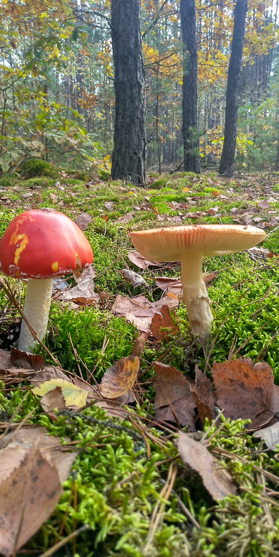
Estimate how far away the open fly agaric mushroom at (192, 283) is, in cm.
24.3
